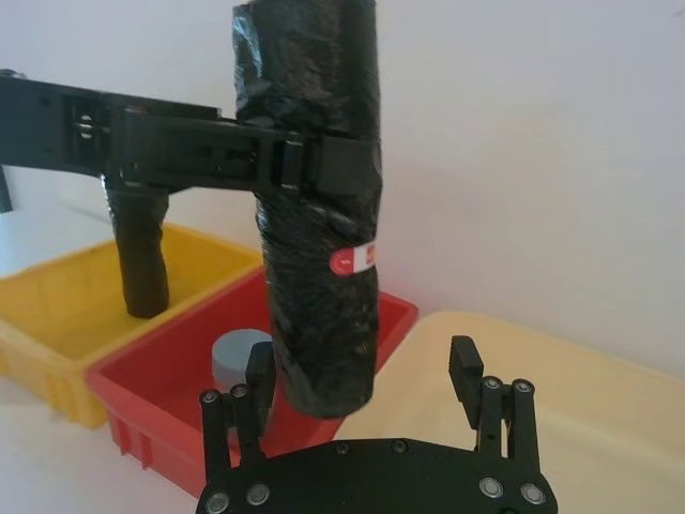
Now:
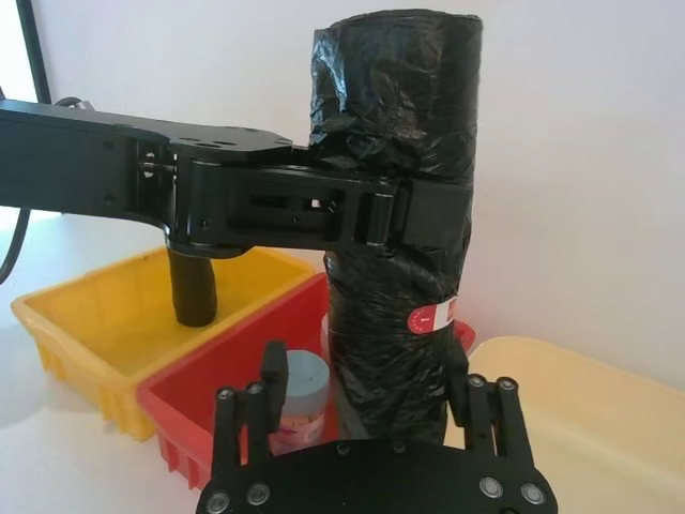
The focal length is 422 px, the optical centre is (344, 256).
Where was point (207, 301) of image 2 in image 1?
[157, 291]
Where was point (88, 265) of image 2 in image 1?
[31, 261]
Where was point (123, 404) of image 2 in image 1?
[72, 389]
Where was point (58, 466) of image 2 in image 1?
[2, 457]
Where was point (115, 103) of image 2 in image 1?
hidden
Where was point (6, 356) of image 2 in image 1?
out of view
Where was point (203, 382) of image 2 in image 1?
[155, 366]
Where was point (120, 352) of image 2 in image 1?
[68, 345]
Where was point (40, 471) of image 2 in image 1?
out of view
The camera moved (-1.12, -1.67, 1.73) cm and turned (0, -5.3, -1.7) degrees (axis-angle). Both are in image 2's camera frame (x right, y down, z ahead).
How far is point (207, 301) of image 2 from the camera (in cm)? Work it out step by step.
Same point in image 1: (157, 291)
Lens distortion: small
With the camera's turn undone = (157, 291) rotated by (0, 5.3, 1.7) degrees = (201, 285)
Parallax in y = 285 - 301 = -16 px
Pixels from centre = 285 - 256 = 29 px
Depth = (focal length * move down - pixels from centre * move ahead) / parallax = (422 * (-1.67) - 29 * 1.73) / (-16) = (-704.74 - 50.17) / (-16) = -754.91 / (-16) = 47.2 cm
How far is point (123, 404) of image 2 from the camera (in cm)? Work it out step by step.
Same point in image 1: (72, 389)
Lens distortion: small
With the camera's turn undone = (72, 389) rotated by (0, 5.3, 1.7) degrees = (121, 375)
Parallax in y = 375 - 404 = -29 px
Pixels from centre = 375 - 256 = 119 px
Depth = (focal length * move down - pixels from centre * move ahead) / parallax = (422 * (-1.67) - 119 * 1.73) / (-29) = (-704.74 - 205.87) / (-29) = -910.61 / (-29) = 31.4 cm
